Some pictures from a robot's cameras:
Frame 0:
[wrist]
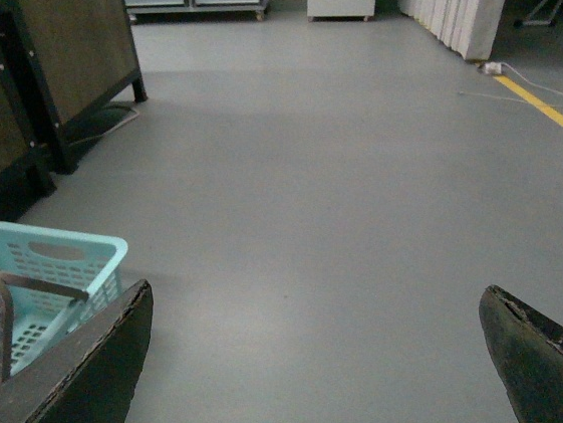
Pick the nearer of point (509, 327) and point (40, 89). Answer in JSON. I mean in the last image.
{"estimate": "point (509, 327)"}

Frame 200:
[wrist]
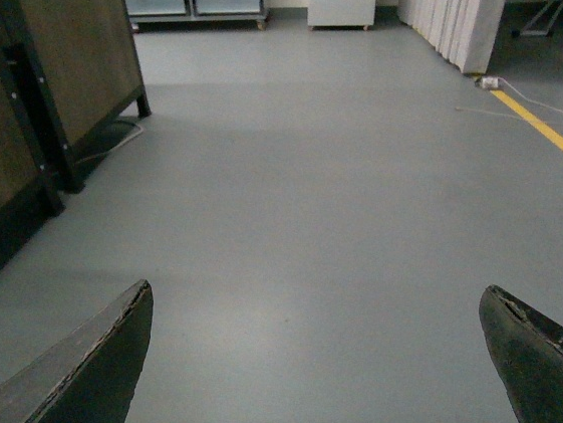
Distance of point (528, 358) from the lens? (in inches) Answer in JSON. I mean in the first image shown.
{"estimate_in": 3.2}

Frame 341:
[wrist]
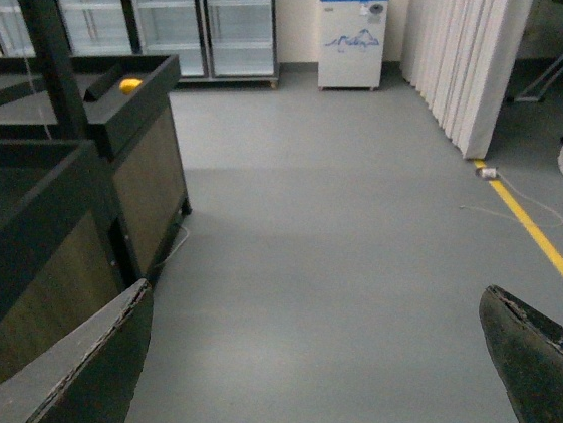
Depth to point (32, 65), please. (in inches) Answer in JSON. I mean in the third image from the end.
{"estimate_in": 40.6}

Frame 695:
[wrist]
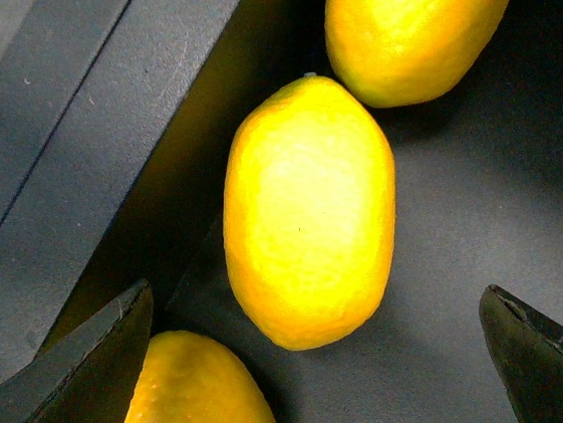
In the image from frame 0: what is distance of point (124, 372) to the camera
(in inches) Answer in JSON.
{"estimate_in": 3.3}

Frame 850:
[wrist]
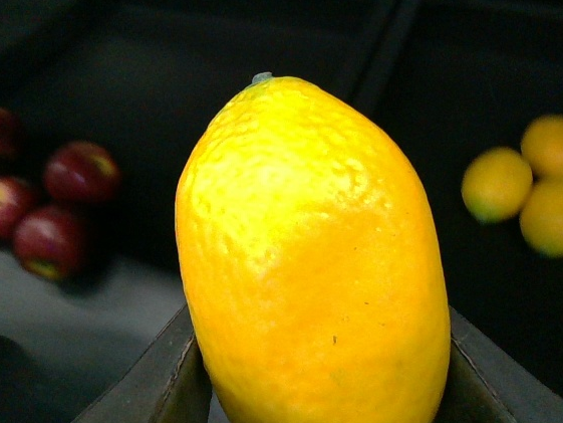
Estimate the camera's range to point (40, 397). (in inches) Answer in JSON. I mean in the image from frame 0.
{"estimate_in": 2.5}

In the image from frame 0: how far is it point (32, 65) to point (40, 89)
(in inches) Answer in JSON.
{"estimate_in": 2.4}

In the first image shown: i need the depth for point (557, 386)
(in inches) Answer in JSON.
{"estimate_in": 2.9}

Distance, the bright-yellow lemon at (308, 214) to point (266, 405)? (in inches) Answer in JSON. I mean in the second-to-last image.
{"estimate_in": 2.6}

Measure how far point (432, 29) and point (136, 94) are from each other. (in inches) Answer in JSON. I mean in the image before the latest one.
{"estimate_in": 3.1}

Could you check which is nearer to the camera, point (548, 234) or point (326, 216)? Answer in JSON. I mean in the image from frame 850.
{"estimate": "point (326, 216)"}

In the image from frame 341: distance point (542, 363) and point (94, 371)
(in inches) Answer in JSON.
{"estimate_in": 3.4}

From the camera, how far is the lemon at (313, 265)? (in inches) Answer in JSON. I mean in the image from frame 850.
{"estimate_in": 2.5}

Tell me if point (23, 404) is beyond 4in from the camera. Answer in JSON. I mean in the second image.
{"estimate": false}

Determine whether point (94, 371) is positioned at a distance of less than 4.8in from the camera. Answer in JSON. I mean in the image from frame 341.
{"estimate": true}

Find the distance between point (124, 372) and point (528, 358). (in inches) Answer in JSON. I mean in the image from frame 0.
{"estimate_in": 3.3}

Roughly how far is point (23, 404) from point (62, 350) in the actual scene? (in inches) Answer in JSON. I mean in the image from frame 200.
{"estimate_in": 0.5}

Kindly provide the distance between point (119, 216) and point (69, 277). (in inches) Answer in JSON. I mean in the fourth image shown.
{"estimate_in": 0.7}

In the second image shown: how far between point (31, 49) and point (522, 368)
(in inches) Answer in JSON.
{"estimate_in": 50.3}

